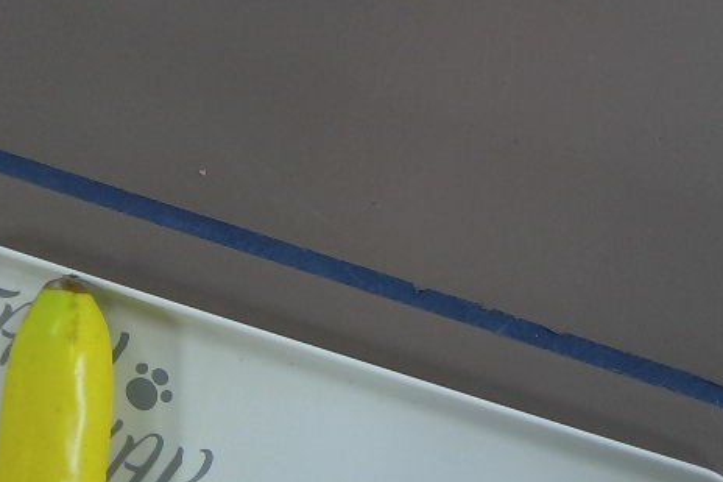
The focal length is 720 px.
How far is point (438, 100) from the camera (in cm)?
33.9
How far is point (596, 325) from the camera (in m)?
0.325
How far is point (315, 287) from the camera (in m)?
0.322
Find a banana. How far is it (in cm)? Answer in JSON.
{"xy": [52, 445], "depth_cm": 27.0}
